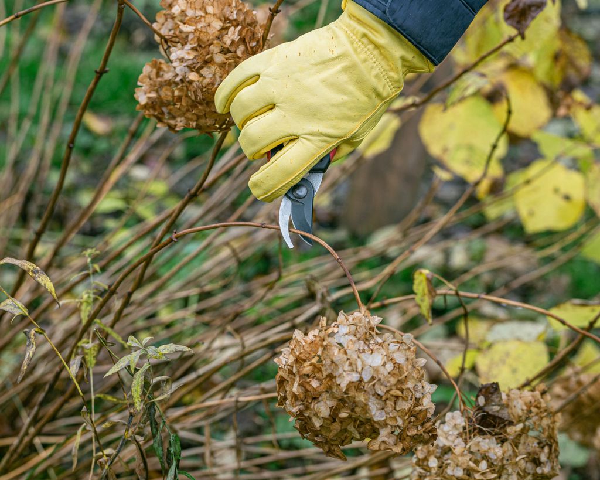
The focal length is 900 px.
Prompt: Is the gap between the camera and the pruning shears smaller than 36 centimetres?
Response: no

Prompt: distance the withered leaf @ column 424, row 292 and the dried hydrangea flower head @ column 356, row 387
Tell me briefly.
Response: 16.9 centimetres or so.

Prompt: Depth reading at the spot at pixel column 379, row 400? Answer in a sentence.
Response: The depth is 65.0 centimetres.

